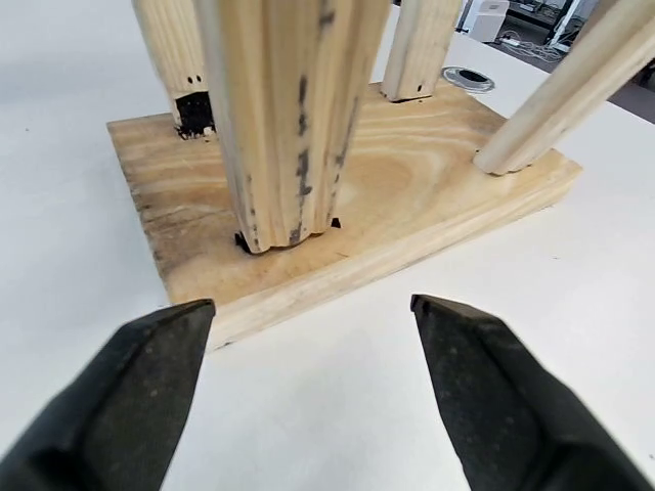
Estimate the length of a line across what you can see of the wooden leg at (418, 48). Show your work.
Physical size ≈ 4.2 cm
Opposite edges: (393, 42), (445, 55)
Size in pixels = √((445 − 393)² + (55 − 42)²) = 54 px
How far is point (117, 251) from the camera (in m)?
0.166
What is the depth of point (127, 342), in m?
0.065
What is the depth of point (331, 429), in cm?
12.4
